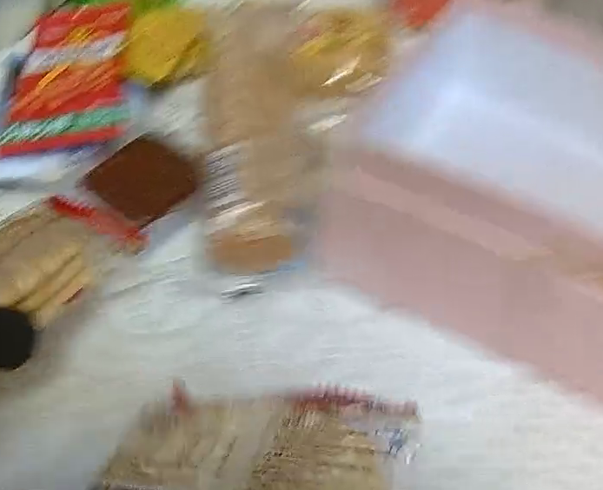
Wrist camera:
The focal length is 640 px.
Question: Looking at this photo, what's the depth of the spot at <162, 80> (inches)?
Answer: around 14 in

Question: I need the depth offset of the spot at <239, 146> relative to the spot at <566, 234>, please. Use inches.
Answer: around 3 in

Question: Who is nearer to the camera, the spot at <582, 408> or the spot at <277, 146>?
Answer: the spot at <582, 408>

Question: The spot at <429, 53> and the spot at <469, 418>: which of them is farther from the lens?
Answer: the spot at <429, 53>

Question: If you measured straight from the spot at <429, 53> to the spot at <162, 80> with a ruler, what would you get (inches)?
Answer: around 6 in

